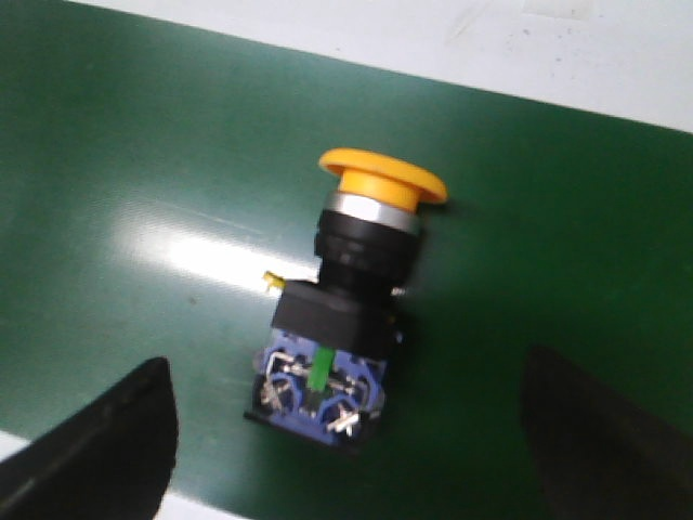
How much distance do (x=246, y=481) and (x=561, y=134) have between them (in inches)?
5.87

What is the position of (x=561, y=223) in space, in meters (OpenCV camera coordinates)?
(0.067, -0.008, 0.168)

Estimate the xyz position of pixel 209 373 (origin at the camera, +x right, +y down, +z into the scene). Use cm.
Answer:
(-4.6, 4.0, 17.3)

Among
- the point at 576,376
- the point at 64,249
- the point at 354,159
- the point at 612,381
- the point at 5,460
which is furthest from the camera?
the point at 64,249

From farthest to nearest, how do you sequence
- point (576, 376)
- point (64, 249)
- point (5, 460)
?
point (64, 249) > point (576, 376) > point (5, 460)

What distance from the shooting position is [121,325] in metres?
0.177

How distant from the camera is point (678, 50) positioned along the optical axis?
17.9 cm

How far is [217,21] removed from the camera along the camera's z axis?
191 millimetres

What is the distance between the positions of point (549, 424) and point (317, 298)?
58mm

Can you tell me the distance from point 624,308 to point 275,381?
4.24 inches

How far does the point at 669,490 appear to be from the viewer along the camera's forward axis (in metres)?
0.068

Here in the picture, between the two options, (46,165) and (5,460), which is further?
(46,165)

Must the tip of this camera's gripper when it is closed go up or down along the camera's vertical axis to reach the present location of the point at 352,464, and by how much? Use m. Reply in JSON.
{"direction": "down", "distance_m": 0.035}

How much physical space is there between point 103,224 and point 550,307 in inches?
5.90

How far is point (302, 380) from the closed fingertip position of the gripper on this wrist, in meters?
0.021

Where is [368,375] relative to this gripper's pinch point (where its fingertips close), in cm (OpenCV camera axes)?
(0.4, -0.1, 1.3)

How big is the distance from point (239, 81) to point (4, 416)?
136 millimetres

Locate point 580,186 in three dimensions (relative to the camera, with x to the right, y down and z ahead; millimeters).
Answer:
(73, -20, 169)

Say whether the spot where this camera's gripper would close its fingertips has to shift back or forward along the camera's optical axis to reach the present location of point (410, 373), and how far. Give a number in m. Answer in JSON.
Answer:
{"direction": "forward", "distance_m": 0.050}

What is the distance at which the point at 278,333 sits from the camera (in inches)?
5.35

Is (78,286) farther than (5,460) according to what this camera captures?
Yes

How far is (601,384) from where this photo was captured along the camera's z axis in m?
0.094

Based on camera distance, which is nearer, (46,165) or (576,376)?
(576,376)

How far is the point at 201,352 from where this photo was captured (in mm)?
174

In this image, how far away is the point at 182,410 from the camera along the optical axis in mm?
172

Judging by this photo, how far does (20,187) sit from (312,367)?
0.129 metres

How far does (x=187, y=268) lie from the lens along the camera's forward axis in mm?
178
